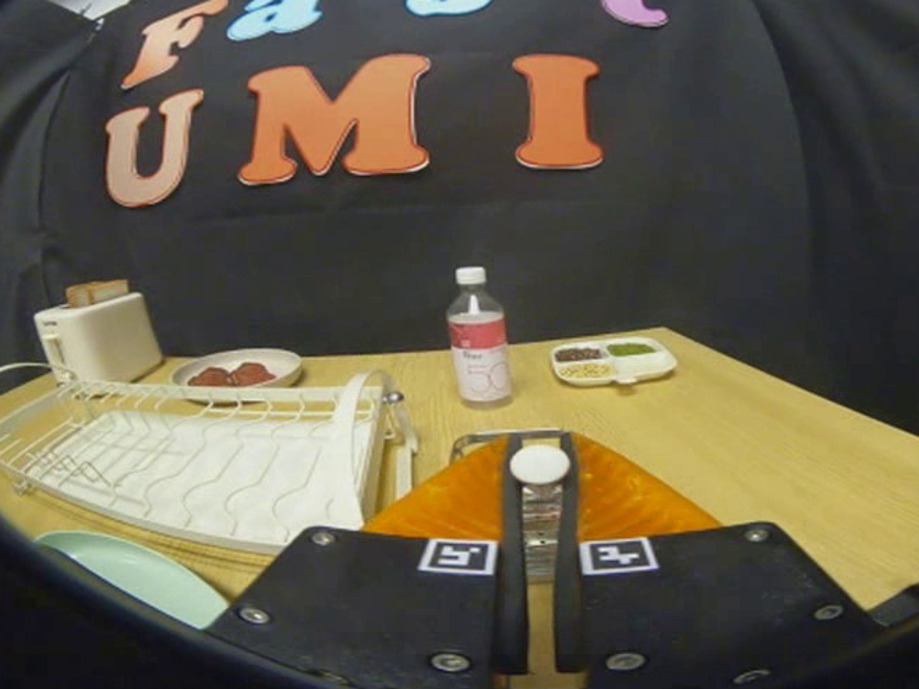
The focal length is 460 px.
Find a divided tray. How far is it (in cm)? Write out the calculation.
Position in the image: (614, 360)
Edge pixels: (550, 364), (675, 359)
Apparent span = sqrt((675 - 550)**2 + (364 - 359)**2) = 125 px
True span ~ 16.5 cm
Depth = focal length * true span / apparent span = 460 * 16.5 / 125 = 60.7 cm
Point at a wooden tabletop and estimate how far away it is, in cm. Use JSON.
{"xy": [809, 459], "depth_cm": 31.5}
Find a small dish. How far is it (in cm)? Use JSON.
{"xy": [237, 370], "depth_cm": 56.3}
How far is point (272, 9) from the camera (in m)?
0.632
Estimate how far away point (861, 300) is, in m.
0.744
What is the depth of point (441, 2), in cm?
68.8
